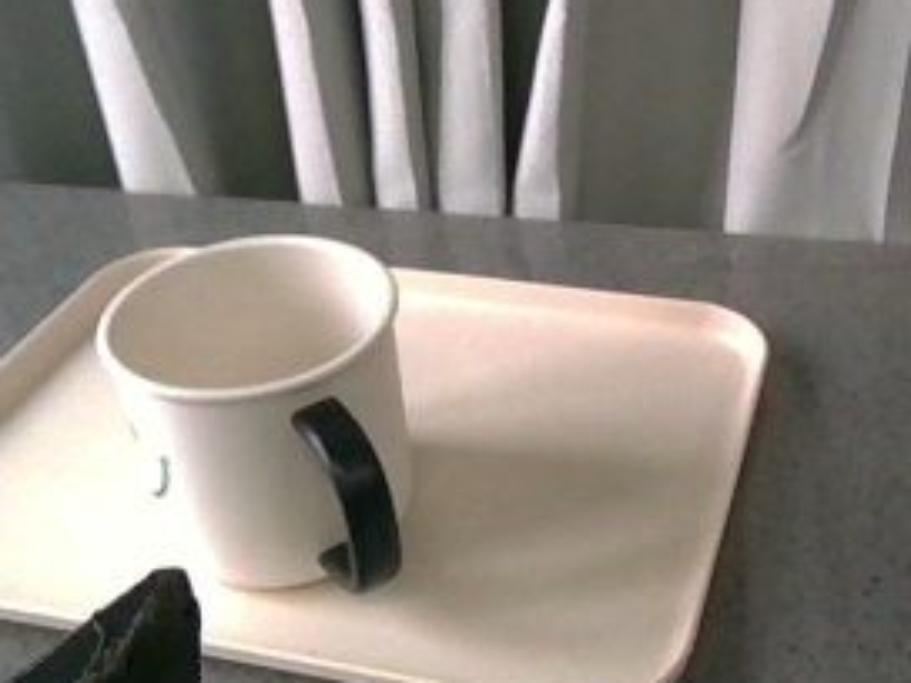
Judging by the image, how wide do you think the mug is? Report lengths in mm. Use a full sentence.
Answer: The estimated width of the mug is 80 mm.
